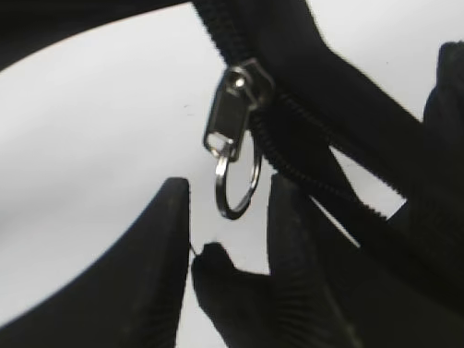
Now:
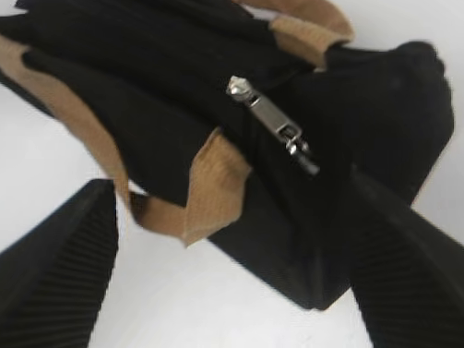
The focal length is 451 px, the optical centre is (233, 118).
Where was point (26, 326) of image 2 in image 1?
on the gripper
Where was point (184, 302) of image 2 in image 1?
out of view
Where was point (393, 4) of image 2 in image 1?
out of view
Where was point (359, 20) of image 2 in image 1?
out of view
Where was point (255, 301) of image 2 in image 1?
out of view
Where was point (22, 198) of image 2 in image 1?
out of view
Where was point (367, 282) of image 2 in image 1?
on the gripper
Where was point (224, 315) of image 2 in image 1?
out of view
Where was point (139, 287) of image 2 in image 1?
out of view
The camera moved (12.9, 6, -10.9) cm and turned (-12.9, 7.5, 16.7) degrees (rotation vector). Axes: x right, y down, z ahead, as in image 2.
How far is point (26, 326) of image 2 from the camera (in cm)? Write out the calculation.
Same point in image 1: it moves with the camera, so can't triangulate
Depth by eye ≈ 7.0 cm
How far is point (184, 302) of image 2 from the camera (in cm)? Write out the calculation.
Same point in image 1: out of view, so can't triangulate
Depth by eye ≈ 35.7 cm
